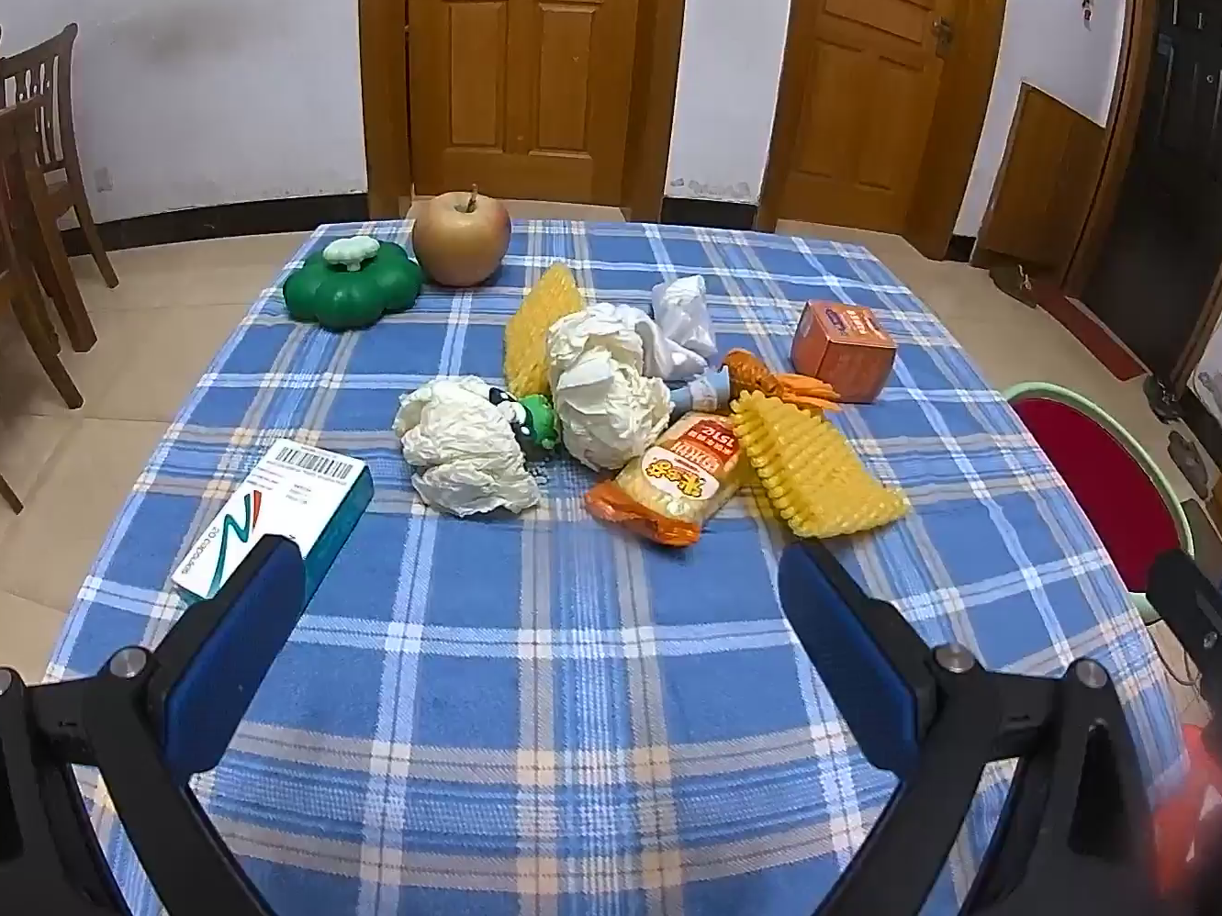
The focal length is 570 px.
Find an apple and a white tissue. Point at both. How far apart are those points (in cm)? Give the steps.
Apple: pixel (463, 232), depth: about 36.5 cm
White tissue: pixel (463, 448), depth: about 22.5 cm
Offset in the image plane: about 12.7 cm
Depth offset = 36.5 - 22.5 = 14.0 cm
Distance = sqrt(offset in the image plane^2 + depth offset^2) = sqrt(12.7^2 + 14.0^2) = 18.9 cm
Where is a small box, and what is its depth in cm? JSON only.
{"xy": [840, 344], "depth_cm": 28.6}
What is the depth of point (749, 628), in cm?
19.3
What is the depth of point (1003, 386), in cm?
126.5
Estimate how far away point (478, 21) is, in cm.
165.1
